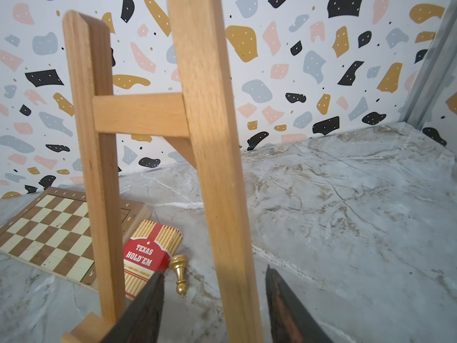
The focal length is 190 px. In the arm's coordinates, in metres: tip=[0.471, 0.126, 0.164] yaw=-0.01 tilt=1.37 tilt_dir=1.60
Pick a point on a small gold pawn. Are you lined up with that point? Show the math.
Small gold pawn: at (178, 261)
Spot straight below the gripper: (216, 280)
Gap right in the image ≈ -0.071 m
Gap up in the image ≈ 0.079 m
Image right, in the arm's axes = (cos(yaw), sin(yaw)) = (cos(-0.01), sin(-0.01)) = (1.000, -0.010)
Image up, in the arm's axes = (-sin(yaw), cos(yaw)) = (0.010, 1.000)
Move = gap right × image right + gap up × image up = -0.071 × (1.000, -0.010) + 0.079 × (0.010, 1.000) = (-0.070, 0.080) m
Goal = tip + move = (0.471, 0.126) + (-0.070, 0.080) = (0.401, 0.206) m
Length of the move = √((-0.070)² + 0.080²) = 0.106 m
Lined up (within 0.02 m)? 0.106 ≥ 0.02, so no
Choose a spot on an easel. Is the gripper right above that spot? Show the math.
Easel: at (191, 117)
Spot straight below the gripper: (216, 280)
Gap right in the image ≈ 0.001 m
Gap up in the image ≈ 0.035 m
Image right, in the arm's axes = (cos(yaw), sin(yaw)) = (cos(-0.01), sin(-0.01)) = (1.000, -0.010)
Image up, in the arm's axes = (-sin(yaw), cos(yaw)) = (0.010, 1.000)
Move = gap right × image right + gap up × image up = 0.001 × (1.000, -0.010) + 0.035 × (0.010, 1.000) = (0.001, 0.035) m
Goal = tip + move = (0.471, 0.126) + (0.001, 0.035) = (0.472, 0.161) m
Length of the move = √(0.001² + 0.035²) = 0.035 m
Lined up (within 0.02 m)? 0.035 ≥ 0.02, so no
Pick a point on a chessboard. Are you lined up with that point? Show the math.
Chessboard: at (45, 237)
Spot straight below the gripper: (216, 280)
Gap right in the image ≈ -0.284 m
Gap up in the image ≈ 0.125 m
Image right, in the arm's axes = (cos(yaw), sin(yaw)) = (cos(-0.01), sin(-0.01)) = (1.000, -0.010)
Image up, in the arm's axes = (-sin(yaw), cos(yaw)) = (0.010, 1.000)
Move = gap right × image right + gap up × image up = -0.284 × (1.000, -0.010) + 0.125 × (0.010, 1.000) = (-0.283, 0.128) m
Goal = tip + move = (0.471, 0.126) + (-0.283, 0.128) = (0.188, 0.254) m
Length of the move = √((-0.283)² + 0.128²) = 0.311 m
Lined up (within 0.02 m)? 0.311 ≥ 0.02, so no
